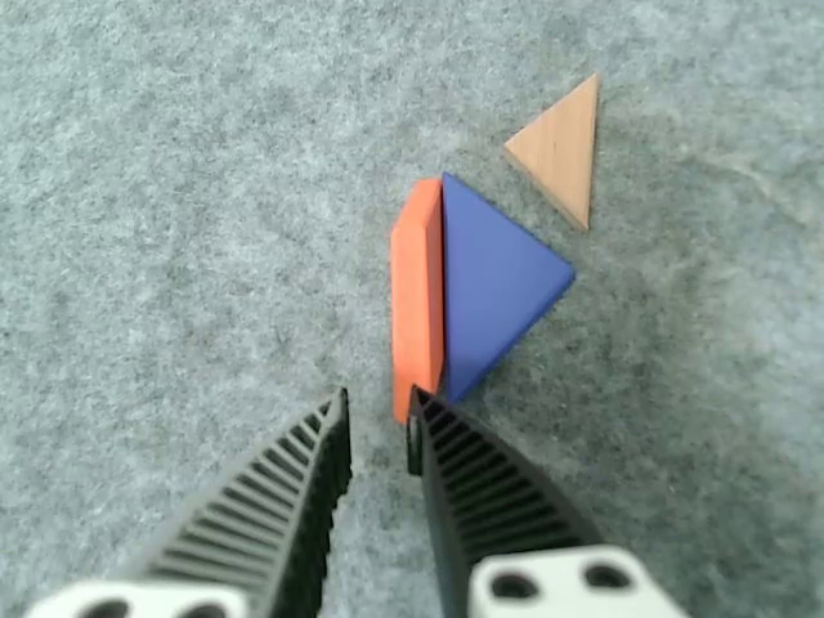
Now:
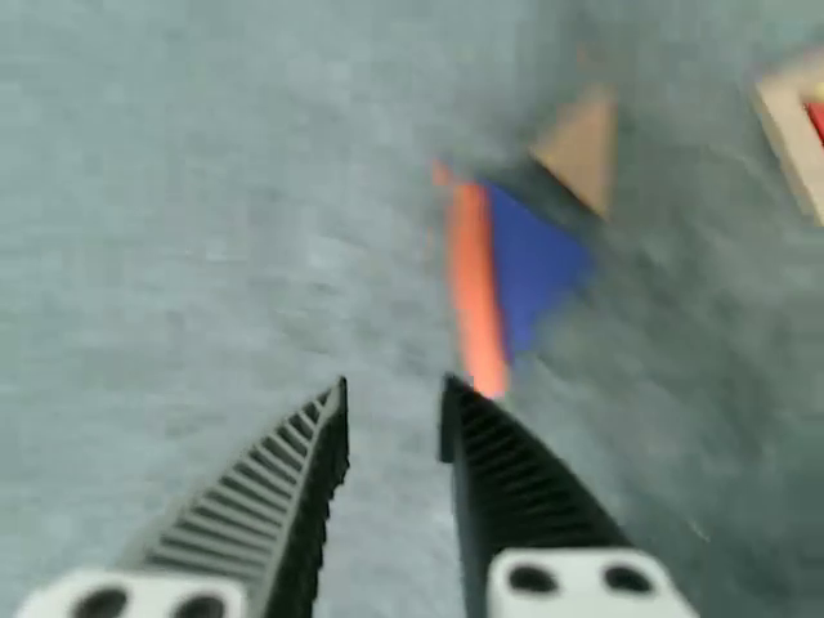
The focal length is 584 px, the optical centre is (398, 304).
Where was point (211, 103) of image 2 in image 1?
[172, 85]
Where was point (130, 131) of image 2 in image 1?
[75, 105]
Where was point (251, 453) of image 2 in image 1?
on the gripper
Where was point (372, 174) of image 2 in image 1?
[331, 172]
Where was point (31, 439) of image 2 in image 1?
out of view
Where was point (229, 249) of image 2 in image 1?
[138, 236]
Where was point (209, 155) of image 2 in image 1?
[151, 134]
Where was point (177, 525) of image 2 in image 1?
on the gripper
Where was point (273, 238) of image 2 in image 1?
[194, 230]
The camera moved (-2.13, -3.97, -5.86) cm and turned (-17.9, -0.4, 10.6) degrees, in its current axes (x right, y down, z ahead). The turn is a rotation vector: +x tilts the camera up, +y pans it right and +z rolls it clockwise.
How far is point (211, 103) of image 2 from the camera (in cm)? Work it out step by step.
Match in image 1: (172, 85)
Lens distortion: small
Without the rotation = (172, 85) rotated by (17.9, 0.4, -10.6) degrees = (75, -99)
Disparity in y = -99 - 103 = -202 px
Pixels from centre = -99 - 304 = -403 px
Depth = (focal length * move down - pixels from centre * move ahead) / disparity = (584 * (-3.97) - (-403) * (-5.86)) / (-202) = (-2318.48 - 2361.58) / (-202) = -4680.06 / (-202) = 23.2 cm
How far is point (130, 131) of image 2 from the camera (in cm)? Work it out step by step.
Match in image 1: (75, 105)
Lens distortion: small
Without the rotation = (75, 105) rotated by (17.9, 0.4, -10.6) degrees = (-24, -50)
Disparity in y = -50 - 131 = -181 px
Pixels from centre = -50 - 304 = -354 px
Depth = (focal length * move down - pixels from centre * move ahead) / disparity = (584 * (-3.97) - (-354) * (-5.86)) / (-181) = (-2318.48 - 2074.44) / (-181) = -4392.92 / (-181) = 24.3 cm
